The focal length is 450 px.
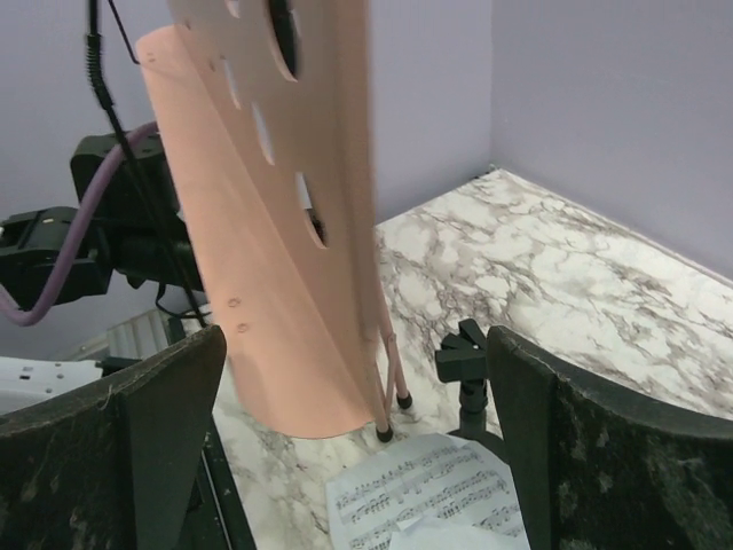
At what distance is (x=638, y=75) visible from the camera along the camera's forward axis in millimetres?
637

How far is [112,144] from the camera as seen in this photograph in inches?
13.15

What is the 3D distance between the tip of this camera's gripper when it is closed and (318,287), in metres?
0.020

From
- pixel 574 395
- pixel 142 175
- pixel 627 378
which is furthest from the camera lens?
pixel 627 378

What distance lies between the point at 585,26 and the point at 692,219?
332 millimetres

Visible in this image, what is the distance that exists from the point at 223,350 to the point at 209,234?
65mm

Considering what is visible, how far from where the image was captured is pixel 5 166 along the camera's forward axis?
0.573m

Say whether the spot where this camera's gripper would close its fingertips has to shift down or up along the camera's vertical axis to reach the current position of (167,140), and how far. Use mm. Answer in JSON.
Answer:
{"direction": "up", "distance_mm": 95}

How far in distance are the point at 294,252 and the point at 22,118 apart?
595 millimetres

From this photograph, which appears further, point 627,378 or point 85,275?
point 627,378

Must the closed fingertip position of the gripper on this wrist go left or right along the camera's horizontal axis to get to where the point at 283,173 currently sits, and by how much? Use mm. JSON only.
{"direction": "left", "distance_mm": 22}

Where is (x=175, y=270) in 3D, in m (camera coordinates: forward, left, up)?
(0.377, 0.164, 0.006)

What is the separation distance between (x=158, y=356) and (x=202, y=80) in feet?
0.732

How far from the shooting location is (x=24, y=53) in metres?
0.524

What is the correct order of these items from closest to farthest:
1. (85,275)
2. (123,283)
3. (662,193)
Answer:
(85,275) → (662,193) → (123,283)

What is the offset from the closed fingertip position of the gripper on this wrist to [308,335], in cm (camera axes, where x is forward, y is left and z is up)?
(0.5, 1.5, 0.0)

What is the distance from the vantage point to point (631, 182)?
72.3cm

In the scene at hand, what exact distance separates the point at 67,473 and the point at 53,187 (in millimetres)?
683

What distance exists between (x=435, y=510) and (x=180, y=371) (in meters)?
0.420

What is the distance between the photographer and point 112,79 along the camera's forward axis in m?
0.579

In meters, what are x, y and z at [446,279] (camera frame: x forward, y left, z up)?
(0.733, -0.124, -0.001)

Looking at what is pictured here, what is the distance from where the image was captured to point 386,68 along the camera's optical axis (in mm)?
760

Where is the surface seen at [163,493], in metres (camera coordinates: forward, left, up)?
(0.106, 0.049, -0.051)

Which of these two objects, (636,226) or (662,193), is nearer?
(662,193)

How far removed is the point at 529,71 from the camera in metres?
0.801

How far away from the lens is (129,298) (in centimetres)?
76.0

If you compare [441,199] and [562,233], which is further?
[441,199]
